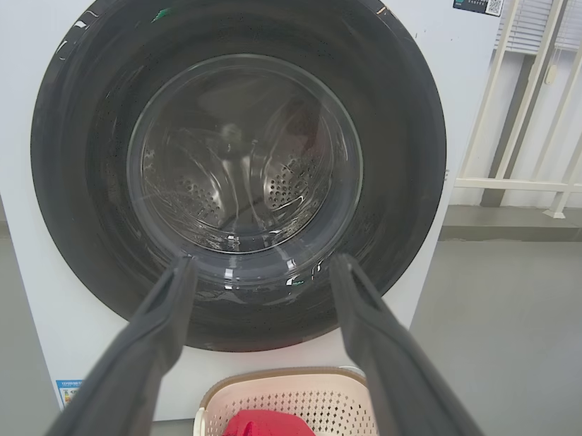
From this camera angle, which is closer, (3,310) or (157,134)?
(157,134)

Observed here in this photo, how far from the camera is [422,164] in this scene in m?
0.451

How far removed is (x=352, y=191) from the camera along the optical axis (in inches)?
19.79

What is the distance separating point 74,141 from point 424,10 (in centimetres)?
44.5

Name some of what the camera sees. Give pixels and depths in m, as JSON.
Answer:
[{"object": "door", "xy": [404, 147], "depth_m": 0.446}, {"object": "basket", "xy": [333, 393], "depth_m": 0.621}]

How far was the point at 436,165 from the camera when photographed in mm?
449

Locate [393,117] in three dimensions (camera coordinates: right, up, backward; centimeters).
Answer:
(12.4, 12.2, -43.3)

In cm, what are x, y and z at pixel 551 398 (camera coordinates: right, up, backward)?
(60.6, -42.2, -80.3)

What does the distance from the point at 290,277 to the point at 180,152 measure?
0.244 meters

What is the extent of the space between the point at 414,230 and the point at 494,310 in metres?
0.849

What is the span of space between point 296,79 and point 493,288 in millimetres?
1177

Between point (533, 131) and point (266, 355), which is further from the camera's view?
point (533, 131)

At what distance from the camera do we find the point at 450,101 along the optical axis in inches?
18.95

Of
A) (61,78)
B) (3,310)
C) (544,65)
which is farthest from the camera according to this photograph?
(544,65)

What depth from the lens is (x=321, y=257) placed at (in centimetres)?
52.8

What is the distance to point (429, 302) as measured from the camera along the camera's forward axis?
3.717 ft

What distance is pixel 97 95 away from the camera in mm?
374

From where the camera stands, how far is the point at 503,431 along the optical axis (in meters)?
0.710
